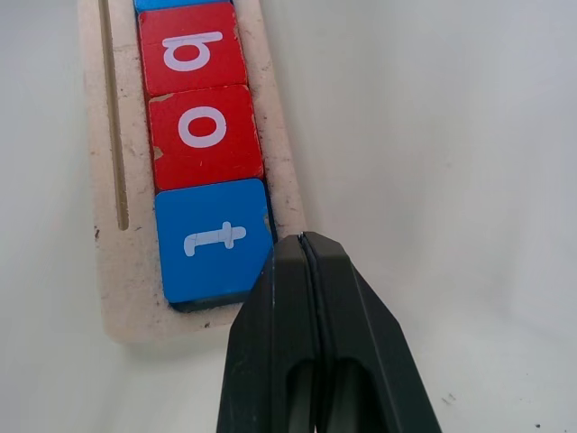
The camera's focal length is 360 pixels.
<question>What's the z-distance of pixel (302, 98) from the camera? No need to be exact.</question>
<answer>About 13 centimetres</answer>
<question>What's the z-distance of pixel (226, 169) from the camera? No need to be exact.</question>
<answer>About 10 centimetres</answer>
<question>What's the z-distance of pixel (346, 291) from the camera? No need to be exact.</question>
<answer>About 7 centimetres</answer>
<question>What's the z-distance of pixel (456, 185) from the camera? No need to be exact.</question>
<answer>About 12 centimetres</answer>
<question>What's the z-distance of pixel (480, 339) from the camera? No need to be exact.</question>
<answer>About 11 centimetres</answer>
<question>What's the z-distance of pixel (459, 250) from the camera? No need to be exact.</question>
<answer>About 12 centimetres</answer>
